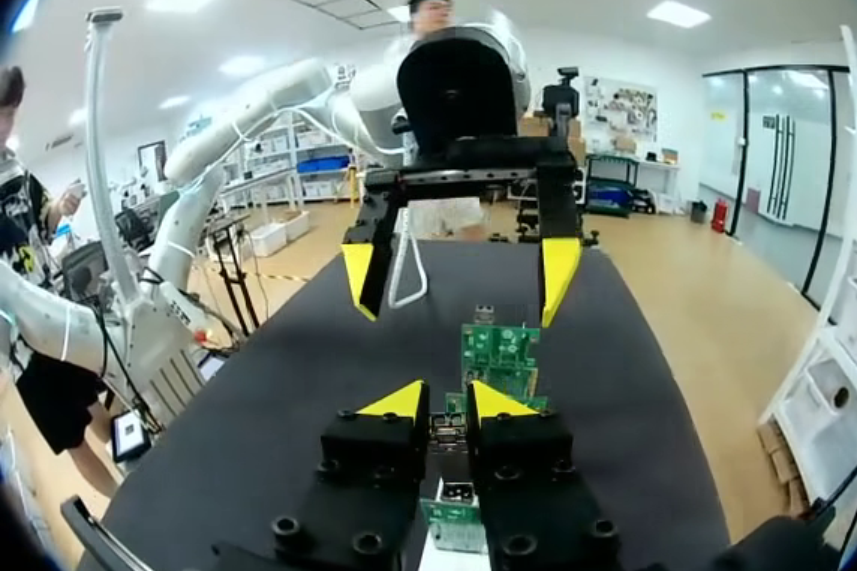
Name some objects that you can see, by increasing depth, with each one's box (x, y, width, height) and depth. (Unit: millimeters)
green circuit board: [420, 499, 67, 54]; 139 mm
green circuit board: [461, 325, 80, 77]; 269 mm
white plastic bin: [250, 222, 36, 36]; 2772 mm
red fire extinguisher: [712, 199, 16, 33]; 3144 mm
white plastic bin: [285, 211, 25, 30]; 3197 mm
black trash can: [689, 201, 18, 24]; 3499 mm
cardboard box: [614, 136, 23, 18]; 3745 mm
blue storage bin: [297, 156, 52, 16]; 4326 mm

